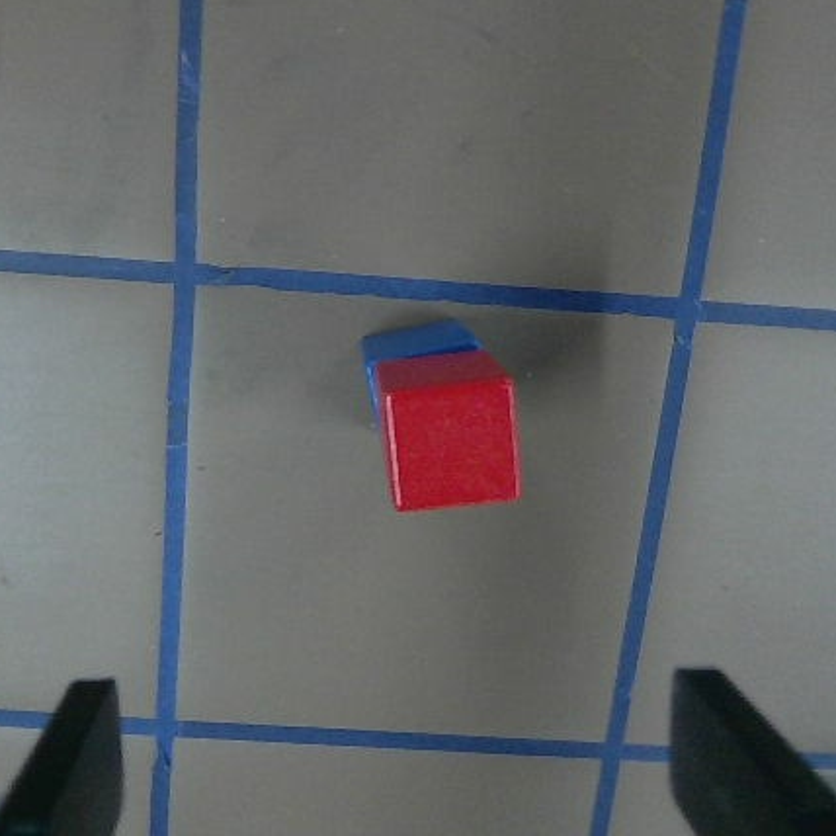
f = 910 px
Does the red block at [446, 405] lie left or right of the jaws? Going by the photo, right.
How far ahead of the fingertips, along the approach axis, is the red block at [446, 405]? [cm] Estimated 17.5 centimeters.
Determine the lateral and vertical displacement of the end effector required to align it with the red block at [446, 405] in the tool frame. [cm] Shift 3.2 centimeters right and 2.7 centimeters up.
